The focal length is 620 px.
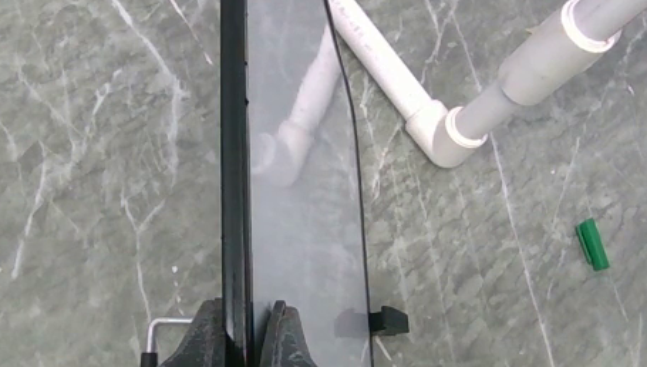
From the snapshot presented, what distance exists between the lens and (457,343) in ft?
1.454

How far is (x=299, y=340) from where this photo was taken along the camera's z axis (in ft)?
0.362

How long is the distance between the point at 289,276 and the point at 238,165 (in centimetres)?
3.9

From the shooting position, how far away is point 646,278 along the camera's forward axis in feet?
1.676

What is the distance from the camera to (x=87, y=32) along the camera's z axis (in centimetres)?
45.6

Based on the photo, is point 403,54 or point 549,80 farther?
point 403,54

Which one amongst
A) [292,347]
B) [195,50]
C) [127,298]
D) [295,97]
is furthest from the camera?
[195,50]

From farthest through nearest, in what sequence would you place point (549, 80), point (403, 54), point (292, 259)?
point (403, 54)
point (549, 80)
point (292, 259)

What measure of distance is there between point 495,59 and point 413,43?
76 mm

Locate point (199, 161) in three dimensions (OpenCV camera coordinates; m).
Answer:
(-0.090, -0.015, 0.442)

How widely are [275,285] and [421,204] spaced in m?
0.348

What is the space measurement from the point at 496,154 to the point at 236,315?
0.430 m

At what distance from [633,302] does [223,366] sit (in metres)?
0.483

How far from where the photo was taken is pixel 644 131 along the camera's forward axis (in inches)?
22.42

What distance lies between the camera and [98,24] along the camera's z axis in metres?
0.460

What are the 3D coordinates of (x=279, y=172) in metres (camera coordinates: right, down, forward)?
(-0.012, -0.003, 0.163)

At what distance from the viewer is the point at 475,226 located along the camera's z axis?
484 millimetres

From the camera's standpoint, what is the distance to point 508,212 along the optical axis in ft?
1.633

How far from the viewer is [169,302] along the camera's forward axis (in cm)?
39.8

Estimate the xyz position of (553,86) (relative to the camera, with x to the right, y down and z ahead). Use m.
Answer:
(0.133, -0.056, 0.373)

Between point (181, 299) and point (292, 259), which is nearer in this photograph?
point (292, 259)

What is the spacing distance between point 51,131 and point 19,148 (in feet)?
0.081

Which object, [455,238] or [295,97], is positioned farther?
[455,238]
